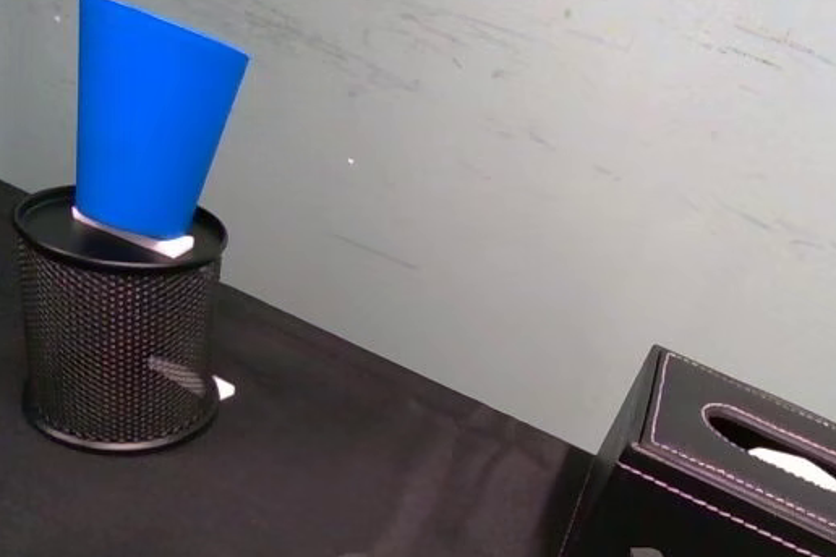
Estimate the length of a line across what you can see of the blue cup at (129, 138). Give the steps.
Real span: about 8.5 cm
Opposite edges: (101, 228), (167, 19)
Apparent span = sqrt((167 - 101)^2 + (228 - 19)^2) = 219 px
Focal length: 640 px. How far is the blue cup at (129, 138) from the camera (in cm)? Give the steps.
Distance from the camera = focal length * real span / apparent span = 640 * 8.5 / 219 = 24.8 cm
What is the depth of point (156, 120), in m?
0.239
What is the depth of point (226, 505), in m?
0.285
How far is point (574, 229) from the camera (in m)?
0.666
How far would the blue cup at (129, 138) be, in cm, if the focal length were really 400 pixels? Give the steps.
Distance from the camera = focal length * real span / apparent span = 400 * 8.5 / 219 = 15.5 cm
